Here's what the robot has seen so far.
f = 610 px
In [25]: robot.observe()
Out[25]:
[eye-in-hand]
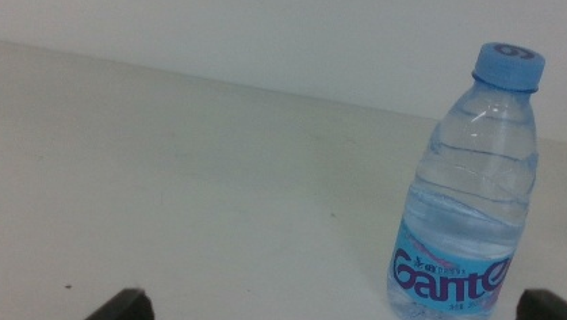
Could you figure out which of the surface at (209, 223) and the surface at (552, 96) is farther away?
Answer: the surface at (552, 96)
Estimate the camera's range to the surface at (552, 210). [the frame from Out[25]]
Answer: roughly 501 millimetres
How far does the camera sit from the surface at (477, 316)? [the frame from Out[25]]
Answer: roughly 344 millimetres
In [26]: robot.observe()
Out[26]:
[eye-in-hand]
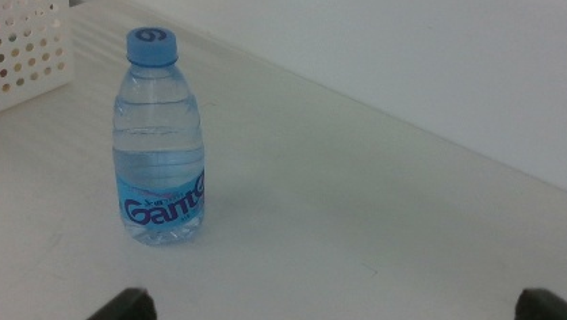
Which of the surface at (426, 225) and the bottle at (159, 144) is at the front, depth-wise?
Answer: the bottle at (159, 144)
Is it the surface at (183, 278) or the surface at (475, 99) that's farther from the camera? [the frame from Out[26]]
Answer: the surface at (475, 99)
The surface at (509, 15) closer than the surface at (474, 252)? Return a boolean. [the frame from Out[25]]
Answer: false
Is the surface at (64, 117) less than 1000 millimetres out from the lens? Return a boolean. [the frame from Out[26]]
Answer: true
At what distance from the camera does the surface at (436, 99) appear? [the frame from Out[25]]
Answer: roughly 637 millimetres
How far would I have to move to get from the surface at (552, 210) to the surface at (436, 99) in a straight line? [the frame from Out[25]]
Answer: roughly 183 millimetres
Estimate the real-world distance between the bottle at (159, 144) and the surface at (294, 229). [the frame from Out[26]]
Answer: roughly 148 millimetres
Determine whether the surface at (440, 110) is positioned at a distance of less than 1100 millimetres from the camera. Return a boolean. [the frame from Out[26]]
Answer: true
